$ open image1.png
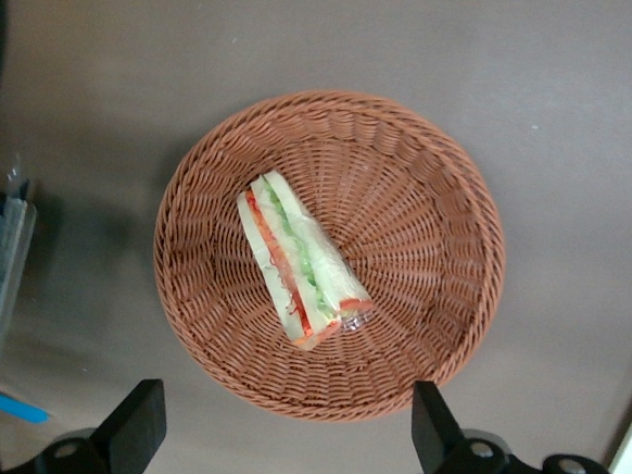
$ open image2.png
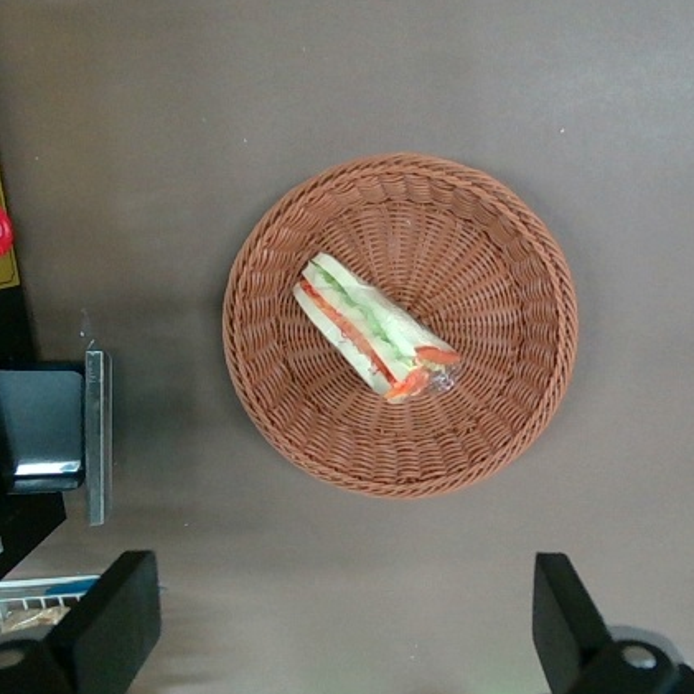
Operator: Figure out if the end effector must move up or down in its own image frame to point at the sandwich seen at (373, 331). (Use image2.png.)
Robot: Up.
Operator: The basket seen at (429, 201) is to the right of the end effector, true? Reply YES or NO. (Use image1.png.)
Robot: YES
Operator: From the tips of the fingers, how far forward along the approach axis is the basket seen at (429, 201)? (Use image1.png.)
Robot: 21.9 cm.
